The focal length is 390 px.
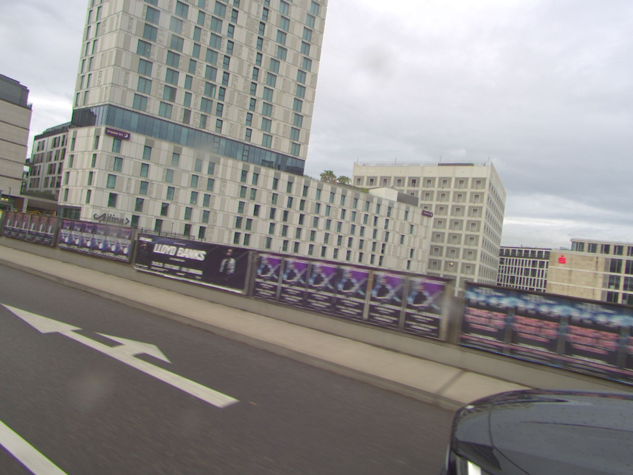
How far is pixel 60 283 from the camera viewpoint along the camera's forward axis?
28.8 ft

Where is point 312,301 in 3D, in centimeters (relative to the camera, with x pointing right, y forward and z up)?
(-7, 693, -110)

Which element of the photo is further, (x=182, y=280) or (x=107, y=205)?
(x=107, y=205)

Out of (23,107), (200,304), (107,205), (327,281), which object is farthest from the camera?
(23,107)

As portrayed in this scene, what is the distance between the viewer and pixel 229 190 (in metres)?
74.2

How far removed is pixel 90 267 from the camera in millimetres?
10861

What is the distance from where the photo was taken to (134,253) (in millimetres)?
9828

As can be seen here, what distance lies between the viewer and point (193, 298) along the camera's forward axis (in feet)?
28.3

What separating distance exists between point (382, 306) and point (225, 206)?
7031 cm

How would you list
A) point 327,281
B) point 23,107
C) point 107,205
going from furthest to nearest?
1. point 23,107
2. point 107,205
3. point 327,281

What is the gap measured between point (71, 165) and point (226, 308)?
246ft

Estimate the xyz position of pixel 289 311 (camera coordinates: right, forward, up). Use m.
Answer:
(-0.50, 7.22, -1.32)

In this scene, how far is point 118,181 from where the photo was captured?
64931mm

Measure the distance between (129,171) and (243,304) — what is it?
6610cm

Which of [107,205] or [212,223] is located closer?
[107,205]

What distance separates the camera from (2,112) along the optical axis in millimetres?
74321

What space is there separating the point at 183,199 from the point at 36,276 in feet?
208

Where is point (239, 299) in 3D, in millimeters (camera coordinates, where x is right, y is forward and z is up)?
(-1569, 7947, -1211)

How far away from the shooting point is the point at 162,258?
30.4 feet

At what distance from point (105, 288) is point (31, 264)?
3759 mm

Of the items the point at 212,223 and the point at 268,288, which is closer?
the point at 268,288

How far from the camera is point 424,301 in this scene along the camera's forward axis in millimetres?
5904

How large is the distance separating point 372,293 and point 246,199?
71.6 m
